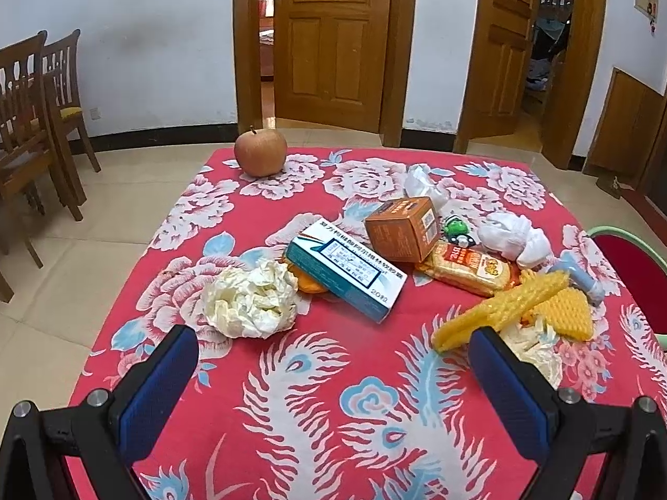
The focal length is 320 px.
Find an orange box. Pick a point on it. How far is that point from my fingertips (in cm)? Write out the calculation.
Where the fingertips would meet: pixel (334, 318), depth ≈ 13.1 cm
Orange box: pixel (402, 230), depth ≈ 26.9 cm
Forward = object depth − fingertip depth = 26.9 − 13.1 = 13.8 cm
Right of the fingertips ≈ 5.7 cm
Down from the fingertips ≈ -3.9 cm
Distance = √(forward² + right² + down²) = √(13.8² + 5.7² + (-3.9)²) = 15.4 cm
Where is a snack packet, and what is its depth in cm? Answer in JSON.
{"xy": [472, 269], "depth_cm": 26.5}
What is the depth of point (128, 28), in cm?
137.2
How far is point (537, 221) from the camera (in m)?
0.37
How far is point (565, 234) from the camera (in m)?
0.35
